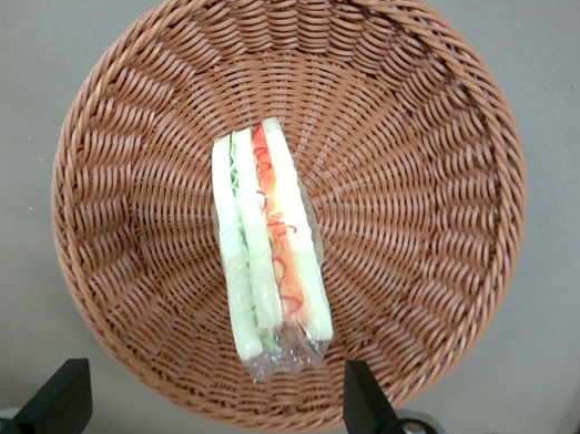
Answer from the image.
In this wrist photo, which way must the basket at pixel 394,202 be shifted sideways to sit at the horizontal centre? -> left
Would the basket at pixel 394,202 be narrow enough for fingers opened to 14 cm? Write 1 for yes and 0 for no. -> 0
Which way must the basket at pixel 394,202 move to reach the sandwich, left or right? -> left
